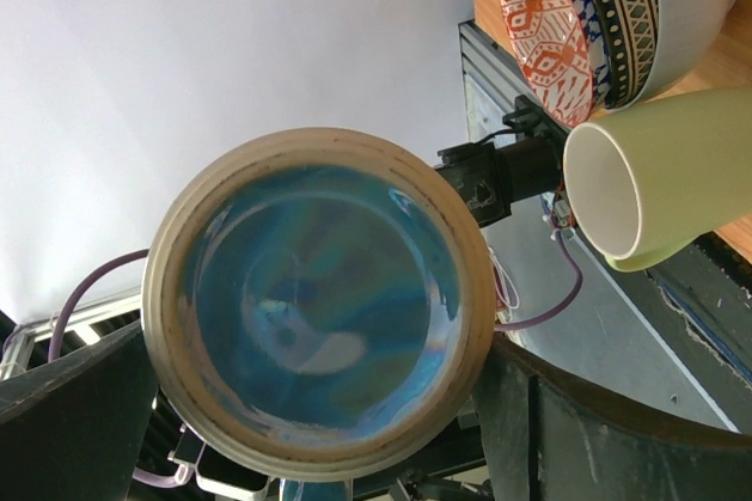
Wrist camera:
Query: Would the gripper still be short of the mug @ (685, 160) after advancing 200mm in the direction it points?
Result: no
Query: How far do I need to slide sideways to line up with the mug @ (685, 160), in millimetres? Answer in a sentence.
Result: It's 181mm to the right.
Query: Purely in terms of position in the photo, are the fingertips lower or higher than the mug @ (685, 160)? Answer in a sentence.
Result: In the photo, the fingertips appear lower than the mug @ (685, 160).
